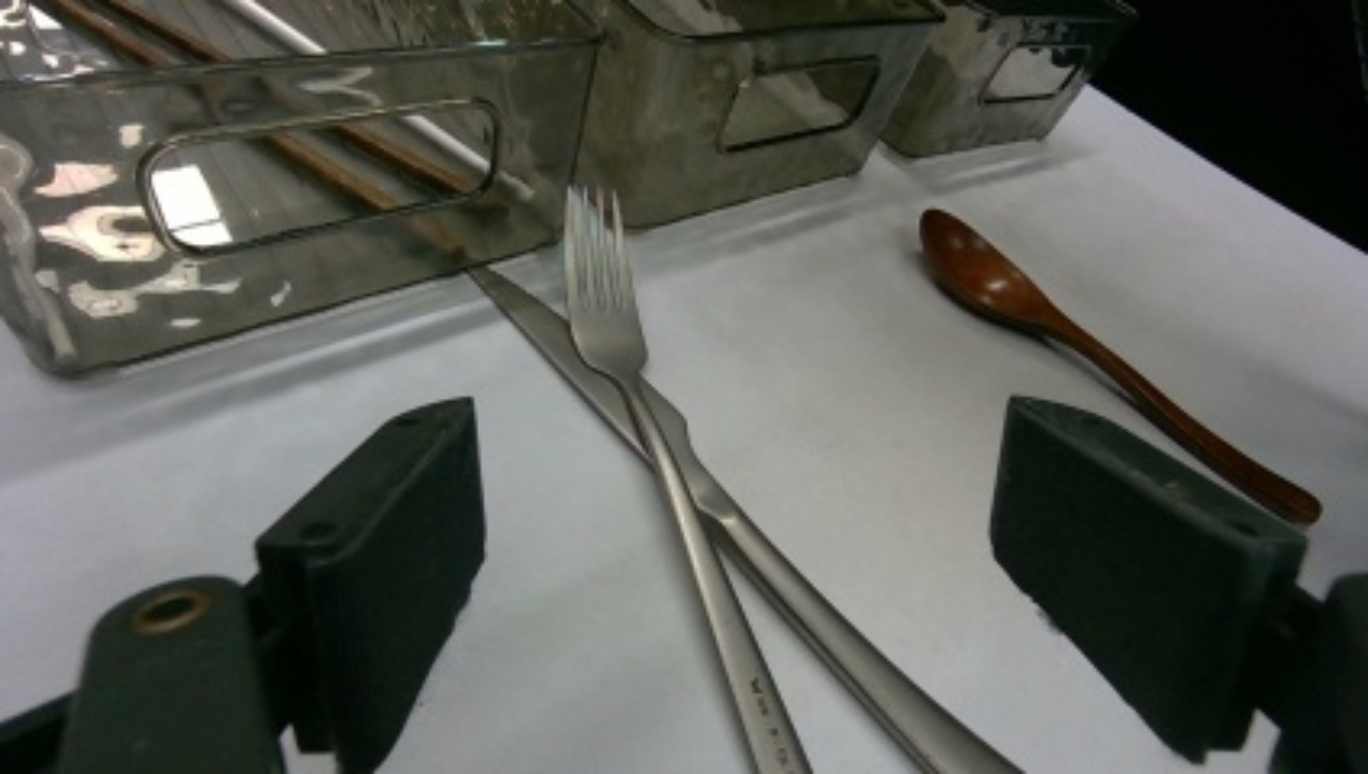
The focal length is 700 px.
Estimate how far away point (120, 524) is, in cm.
15.3
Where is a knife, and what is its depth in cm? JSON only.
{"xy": [934, 736], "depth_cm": 16.8}
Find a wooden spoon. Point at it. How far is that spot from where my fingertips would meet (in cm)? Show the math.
Where the fingertips would meet: pixel (743, 433), depth ≈ 11.4 cm
Wooden spoon: pixel (975, 275), depth ≈ 28.6 cm
Ahead = object depth − fingertip depth = 28.6 − 11.4 = 17.2 cm
Right of the fingertips ≈ 11.0 cm
Down from the fingertips ≈ -5.3 cm
Distance = √(ahead² + right² + down²) = √(17.2² + 11.0² + (-5.3)²) = 21.1 cm
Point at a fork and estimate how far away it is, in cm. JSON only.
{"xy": [601, 295], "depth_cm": 23.3}
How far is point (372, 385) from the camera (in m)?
0.193
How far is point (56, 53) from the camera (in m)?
0.244
